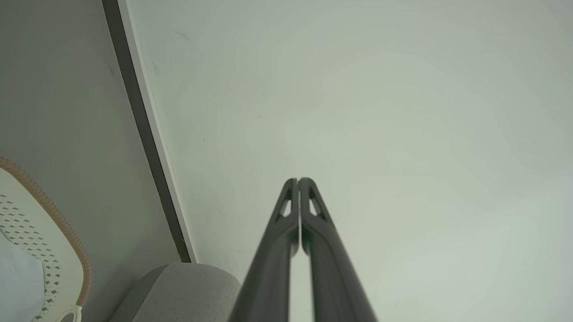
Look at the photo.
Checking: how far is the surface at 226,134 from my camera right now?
Somewhere near 720 millimeters.
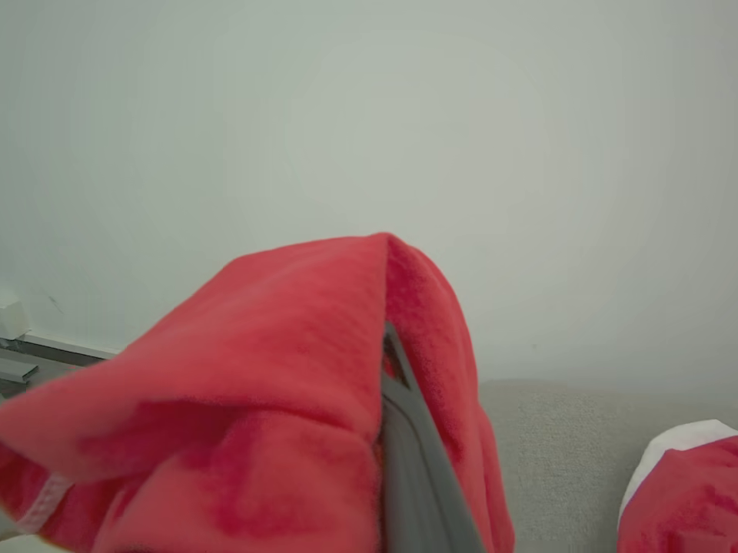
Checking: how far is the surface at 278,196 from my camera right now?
Somewhere near 661 millimeters.
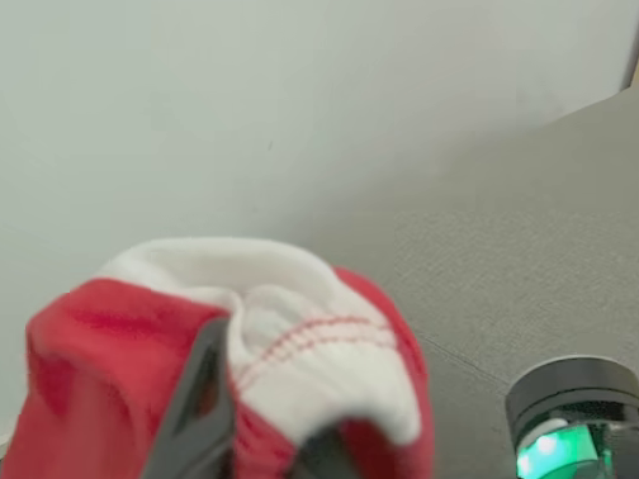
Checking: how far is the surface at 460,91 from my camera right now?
Somewhere near 1212 millimeters.
